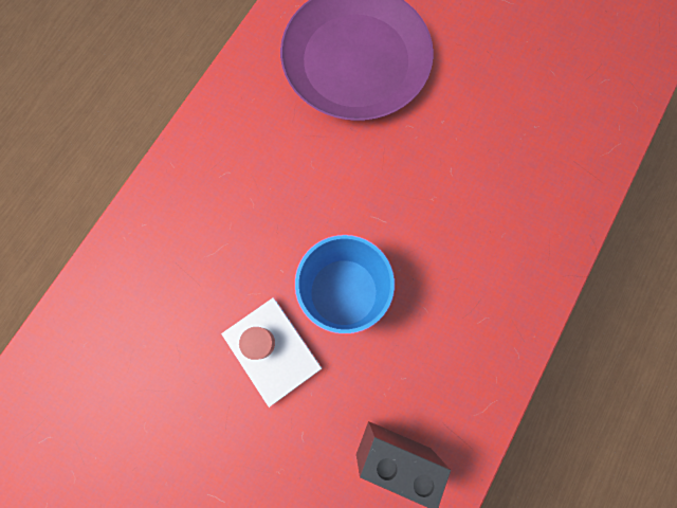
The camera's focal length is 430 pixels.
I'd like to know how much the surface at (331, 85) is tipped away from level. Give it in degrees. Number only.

0

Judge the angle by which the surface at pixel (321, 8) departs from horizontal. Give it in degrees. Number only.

33

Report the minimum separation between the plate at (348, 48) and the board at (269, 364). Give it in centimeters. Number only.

21

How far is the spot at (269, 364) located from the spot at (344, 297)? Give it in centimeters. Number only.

10

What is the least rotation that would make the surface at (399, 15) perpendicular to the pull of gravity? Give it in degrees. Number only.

33

